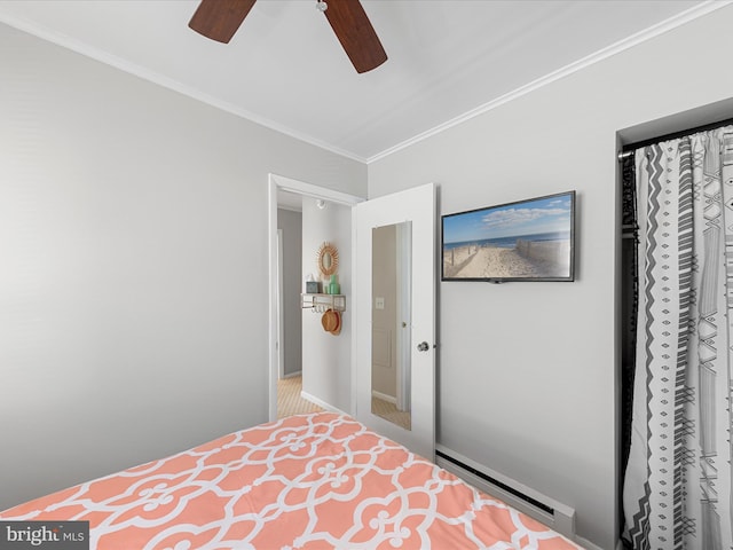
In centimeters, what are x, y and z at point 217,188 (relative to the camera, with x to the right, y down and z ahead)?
(-96, -56, 205)

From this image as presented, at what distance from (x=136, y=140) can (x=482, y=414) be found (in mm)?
2665

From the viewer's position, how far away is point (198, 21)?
1066 millimetres

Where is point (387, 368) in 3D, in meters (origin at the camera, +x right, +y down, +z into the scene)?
(0.18, 0.79, 2.70)

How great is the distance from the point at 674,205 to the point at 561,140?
620 mm

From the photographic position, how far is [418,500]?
44.1 inches

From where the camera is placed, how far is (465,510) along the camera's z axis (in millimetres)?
1071

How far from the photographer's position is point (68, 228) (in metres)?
1.55

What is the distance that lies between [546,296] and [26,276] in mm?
2603

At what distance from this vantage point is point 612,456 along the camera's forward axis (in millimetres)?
1597

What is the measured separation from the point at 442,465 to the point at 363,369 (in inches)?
38.3

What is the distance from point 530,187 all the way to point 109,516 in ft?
7.83

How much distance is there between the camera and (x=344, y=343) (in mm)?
3355

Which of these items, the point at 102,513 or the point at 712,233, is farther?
the point at 712,233

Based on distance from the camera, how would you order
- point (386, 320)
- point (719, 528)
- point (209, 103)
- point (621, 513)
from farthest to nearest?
point (386, 320)
point (209, 103)
point (621, 513)
point (719, 528)

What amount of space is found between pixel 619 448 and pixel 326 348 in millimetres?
2660

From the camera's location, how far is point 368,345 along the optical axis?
2834mm

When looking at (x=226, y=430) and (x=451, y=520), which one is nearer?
(x=451, y=520)

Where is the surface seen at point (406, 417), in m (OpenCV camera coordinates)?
(0.31, 1.13, 2.53)

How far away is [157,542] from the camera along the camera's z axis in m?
0.93

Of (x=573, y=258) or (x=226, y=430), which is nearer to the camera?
(x=573, y=258)

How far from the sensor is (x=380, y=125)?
2.38 m

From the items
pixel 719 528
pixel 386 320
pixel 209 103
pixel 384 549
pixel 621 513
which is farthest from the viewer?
pixel 386 320
